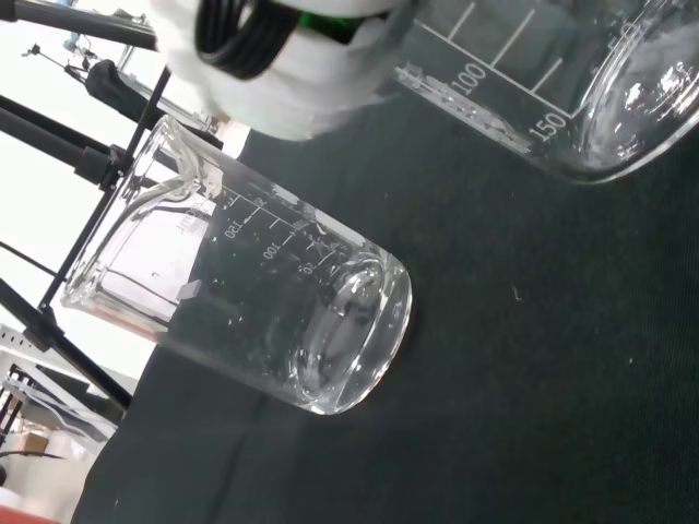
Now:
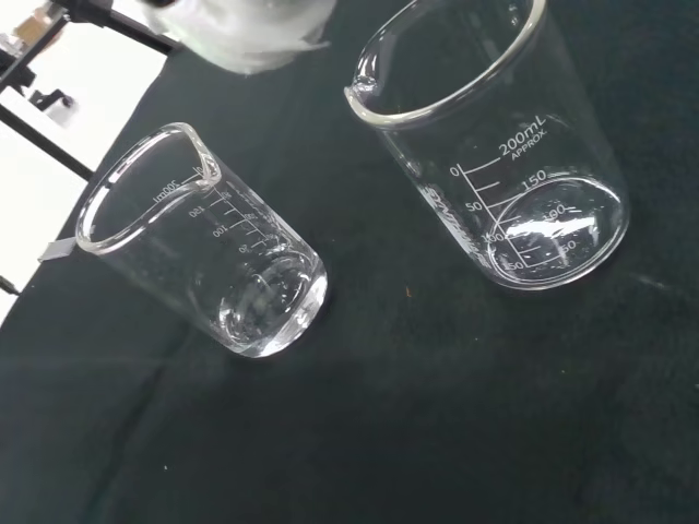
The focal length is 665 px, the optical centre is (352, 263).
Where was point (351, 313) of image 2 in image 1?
[441, 339]
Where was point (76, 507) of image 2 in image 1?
out of view
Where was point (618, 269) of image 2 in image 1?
out of view
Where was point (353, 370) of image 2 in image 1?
[446, 428]
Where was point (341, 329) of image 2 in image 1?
[430, 364]
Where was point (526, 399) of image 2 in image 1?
out of view
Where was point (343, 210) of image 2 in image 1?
[430, 196]
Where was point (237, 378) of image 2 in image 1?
[315, 446]
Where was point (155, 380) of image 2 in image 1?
[239, 453]
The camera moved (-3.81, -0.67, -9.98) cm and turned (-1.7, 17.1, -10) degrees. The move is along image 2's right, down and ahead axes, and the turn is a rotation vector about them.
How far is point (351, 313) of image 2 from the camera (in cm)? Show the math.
Same point in image 1: (441, 339)
Lens distortion: small
Corrected for the turn = (441, 339) rotated by (1.7, -17.1, 10) degrees = (229, 316)
Shift in x = 229 - 351 = -122 px
Pixels from centre = 229 - 352 = -123 px
Depth = (focal length * move right - pixels from centre * move ahead) / shift = (665 * (-3.81) - (-123) * (-9.98)) / (-122) = (-2533.65 - 1227.54) / (-122) = -3761.19 / (-122) = 30.8 cm
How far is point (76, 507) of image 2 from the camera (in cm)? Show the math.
Same point in image 1: out of view, so can't triangulate
Depth by eye: about 33.4 cm
